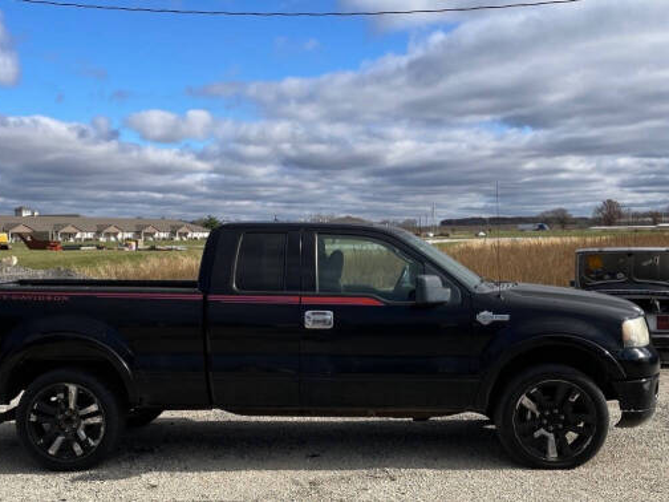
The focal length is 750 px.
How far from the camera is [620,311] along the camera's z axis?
5.76 meters

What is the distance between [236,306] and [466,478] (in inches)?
81.6

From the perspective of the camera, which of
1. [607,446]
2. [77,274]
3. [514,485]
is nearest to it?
[514,485]

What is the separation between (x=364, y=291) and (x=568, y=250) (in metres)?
20.5

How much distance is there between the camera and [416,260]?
5.82 m

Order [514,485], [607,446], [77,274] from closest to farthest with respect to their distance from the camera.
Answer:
[514,485] → [607,446] → [77,274]

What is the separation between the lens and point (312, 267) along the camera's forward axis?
19.1 feet

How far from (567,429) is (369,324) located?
1.65 m

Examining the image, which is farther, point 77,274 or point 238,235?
point 77,274

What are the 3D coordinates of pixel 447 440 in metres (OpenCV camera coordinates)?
(0.97, 1.62, 6.53)

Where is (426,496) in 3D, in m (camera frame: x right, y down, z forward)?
(0.60, 1.61, 4.98)

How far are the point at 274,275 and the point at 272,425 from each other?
6.21ft

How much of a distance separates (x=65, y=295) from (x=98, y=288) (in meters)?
0.26

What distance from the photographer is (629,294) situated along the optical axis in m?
9.64

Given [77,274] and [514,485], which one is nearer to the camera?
[514,485]

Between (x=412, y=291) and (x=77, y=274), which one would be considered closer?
(x=412, y=291)

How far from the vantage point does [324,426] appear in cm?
703

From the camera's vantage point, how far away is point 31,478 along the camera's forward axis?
17.8 ft

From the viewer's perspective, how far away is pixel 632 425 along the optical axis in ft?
19.0

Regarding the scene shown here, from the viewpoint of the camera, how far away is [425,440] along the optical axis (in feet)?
21.4

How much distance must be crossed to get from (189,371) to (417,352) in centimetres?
172

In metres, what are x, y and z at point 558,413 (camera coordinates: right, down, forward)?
(1.66, 1.21, 5.68)

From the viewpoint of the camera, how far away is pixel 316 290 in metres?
5.74
